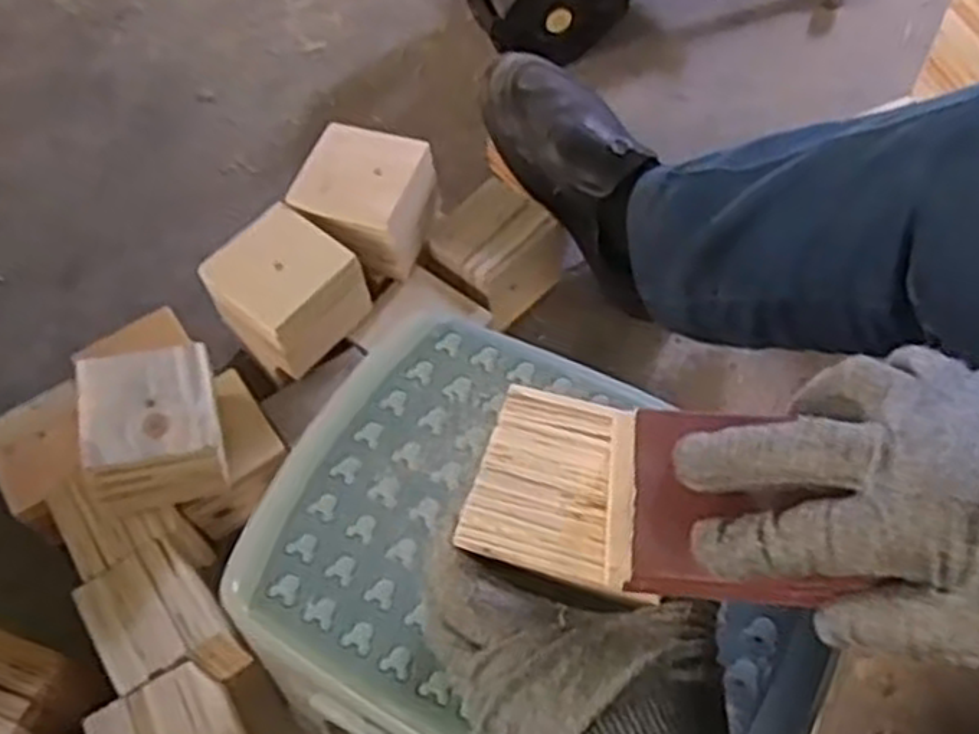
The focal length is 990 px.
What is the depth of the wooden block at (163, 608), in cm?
77.0
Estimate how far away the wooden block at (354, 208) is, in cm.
87.3
